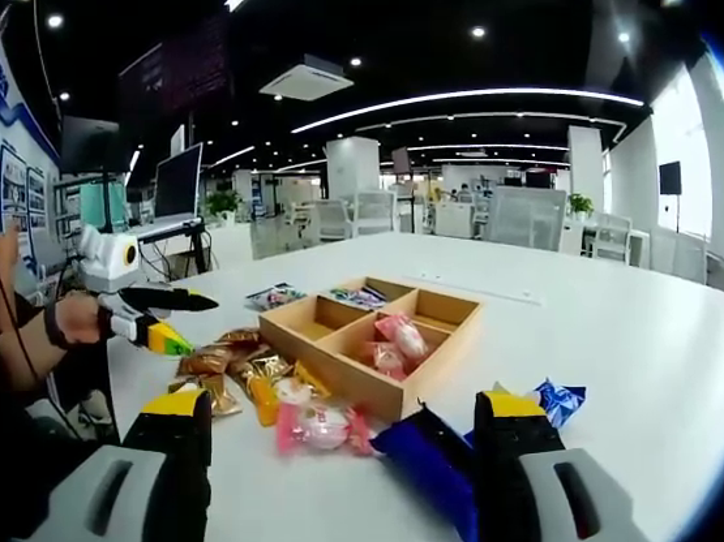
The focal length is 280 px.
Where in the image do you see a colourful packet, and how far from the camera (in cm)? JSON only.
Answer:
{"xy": [347, 301], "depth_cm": 35.2}

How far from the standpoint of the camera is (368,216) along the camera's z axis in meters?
2.986

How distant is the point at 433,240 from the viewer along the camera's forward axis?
1.048 m

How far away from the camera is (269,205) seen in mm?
5435

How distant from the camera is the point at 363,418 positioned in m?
0.204

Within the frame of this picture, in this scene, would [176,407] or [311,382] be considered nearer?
[176,407]

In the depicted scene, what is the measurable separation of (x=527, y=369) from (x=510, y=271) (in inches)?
16.28

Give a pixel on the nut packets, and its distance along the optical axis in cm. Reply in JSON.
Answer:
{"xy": [210, 358], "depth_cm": 26.2}

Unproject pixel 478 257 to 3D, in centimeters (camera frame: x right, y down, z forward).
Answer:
(34.4, -4.0, 76.2)

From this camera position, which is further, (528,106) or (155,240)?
(528,106)

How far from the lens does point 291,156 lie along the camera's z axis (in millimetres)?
5288

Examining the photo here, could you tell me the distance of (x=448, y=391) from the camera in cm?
24.1

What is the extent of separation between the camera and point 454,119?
4732mm

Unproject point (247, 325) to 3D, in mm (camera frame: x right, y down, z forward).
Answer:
(-172, 82, 382)

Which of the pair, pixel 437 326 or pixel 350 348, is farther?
pixel 437 326

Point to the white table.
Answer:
(608,331)

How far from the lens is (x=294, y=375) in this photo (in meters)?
0.244

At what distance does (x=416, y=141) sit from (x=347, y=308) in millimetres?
6112

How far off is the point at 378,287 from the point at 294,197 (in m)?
5.424

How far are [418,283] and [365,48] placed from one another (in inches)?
127.68

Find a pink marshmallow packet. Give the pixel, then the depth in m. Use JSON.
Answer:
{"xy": [315, 425], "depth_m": 0.180}
